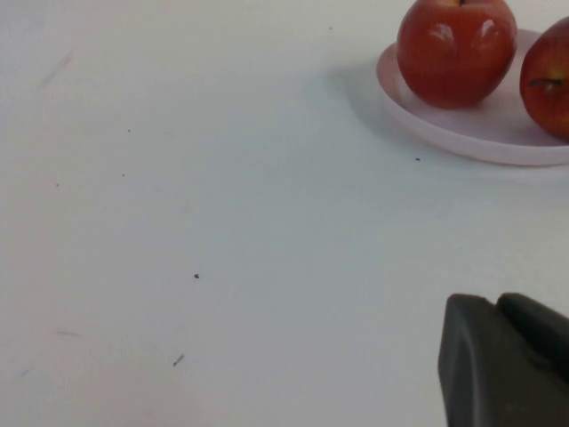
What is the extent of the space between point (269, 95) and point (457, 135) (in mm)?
154

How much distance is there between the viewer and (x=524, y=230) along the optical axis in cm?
29.9

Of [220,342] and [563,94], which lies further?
[563,94]

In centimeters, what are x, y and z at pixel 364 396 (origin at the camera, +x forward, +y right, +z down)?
(22.8, 3.5, 7.4)

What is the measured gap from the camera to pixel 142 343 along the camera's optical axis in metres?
0.25

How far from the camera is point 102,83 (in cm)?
44.9

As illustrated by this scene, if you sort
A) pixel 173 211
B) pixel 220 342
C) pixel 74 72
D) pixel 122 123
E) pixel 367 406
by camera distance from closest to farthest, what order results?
pixel 367 406, pixel 220 342, pixel 173 211, pixel 122 123, pixel 74 72

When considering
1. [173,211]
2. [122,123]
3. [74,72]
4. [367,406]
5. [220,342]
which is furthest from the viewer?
[74,72]

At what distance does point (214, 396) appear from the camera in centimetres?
23.1

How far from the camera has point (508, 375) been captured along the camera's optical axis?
81 millimetres

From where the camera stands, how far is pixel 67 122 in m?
0.41

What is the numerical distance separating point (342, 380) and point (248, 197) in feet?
0.45

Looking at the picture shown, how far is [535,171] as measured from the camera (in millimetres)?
338

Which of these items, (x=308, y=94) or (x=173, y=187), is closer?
(x=173, y=187)

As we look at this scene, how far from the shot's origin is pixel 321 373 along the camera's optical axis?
23.7cm

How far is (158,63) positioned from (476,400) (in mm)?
450

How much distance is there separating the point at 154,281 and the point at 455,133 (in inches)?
8.01

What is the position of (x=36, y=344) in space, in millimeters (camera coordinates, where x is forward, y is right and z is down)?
(254, -115, 58)

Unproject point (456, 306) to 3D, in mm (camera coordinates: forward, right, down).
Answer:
(106, 34, 17)

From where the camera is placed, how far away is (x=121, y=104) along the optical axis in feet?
1.38

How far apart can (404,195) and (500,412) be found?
0.855 feet

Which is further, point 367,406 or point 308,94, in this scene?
point 308,94
